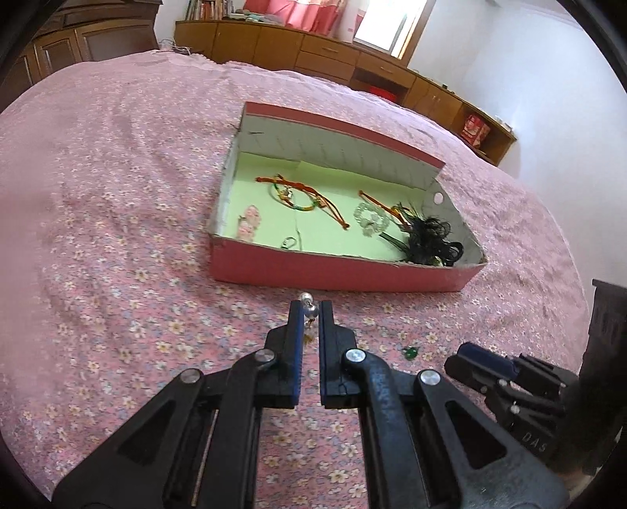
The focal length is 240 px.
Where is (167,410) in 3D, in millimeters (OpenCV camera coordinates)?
(-41, 46, 50)

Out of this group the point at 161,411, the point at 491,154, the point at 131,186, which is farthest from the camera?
the point at 491,154

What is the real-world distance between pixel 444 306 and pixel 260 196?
226 millimetres

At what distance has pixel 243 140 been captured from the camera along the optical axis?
24.8 cm

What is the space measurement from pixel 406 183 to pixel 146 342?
1.135 ft

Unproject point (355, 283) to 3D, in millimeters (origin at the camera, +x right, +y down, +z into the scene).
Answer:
(35, 24, 182)

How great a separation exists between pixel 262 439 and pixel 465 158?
0.734 metres

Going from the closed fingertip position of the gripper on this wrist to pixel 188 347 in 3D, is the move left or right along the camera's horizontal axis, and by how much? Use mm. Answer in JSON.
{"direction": "left", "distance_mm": 74}

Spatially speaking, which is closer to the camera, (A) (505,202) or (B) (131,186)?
(B) (131,186)

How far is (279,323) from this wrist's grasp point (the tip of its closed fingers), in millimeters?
36

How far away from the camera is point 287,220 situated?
0.238 m

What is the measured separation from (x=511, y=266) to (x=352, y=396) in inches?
15.88

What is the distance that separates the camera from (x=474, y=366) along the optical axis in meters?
0.125

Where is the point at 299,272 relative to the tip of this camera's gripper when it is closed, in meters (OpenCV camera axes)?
(-0.006, -0.021, 0.032)

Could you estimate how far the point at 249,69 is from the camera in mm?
811

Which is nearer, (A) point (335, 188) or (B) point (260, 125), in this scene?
(B) point (260, 125)

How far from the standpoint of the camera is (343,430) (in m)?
0.121

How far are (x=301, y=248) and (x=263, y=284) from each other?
0.060 metres

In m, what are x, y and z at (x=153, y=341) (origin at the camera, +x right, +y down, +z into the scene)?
(-0.096, 0.056, 0.120)

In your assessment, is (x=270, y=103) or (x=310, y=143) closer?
(x=310, y=143)

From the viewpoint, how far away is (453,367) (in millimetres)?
141

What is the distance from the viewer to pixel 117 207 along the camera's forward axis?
6.63 inches

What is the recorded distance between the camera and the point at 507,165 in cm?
150.8

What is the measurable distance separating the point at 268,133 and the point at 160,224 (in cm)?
15.3

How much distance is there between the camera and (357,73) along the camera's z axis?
5.658ft

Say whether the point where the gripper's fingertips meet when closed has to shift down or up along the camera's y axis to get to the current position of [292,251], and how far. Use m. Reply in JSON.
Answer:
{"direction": "up", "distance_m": 0.035}

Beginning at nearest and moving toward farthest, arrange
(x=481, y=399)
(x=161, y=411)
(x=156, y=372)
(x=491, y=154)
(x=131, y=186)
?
(x=161, y=411) → (x=156, y=372) → (x=481, y=399) → (x=131, y=186) → (x=491, y=154)
